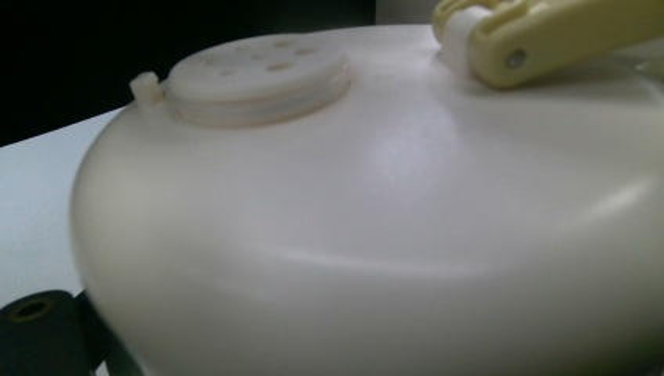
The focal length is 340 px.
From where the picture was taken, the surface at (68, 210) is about 22.2 cm away.
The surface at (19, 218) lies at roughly 22.4 cm from the camera.
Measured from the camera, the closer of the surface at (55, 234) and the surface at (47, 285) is the surface at (47, 285).
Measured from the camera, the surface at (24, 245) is 20.3 cm away.
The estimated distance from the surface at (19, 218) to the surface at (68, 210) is 3.4 cm.
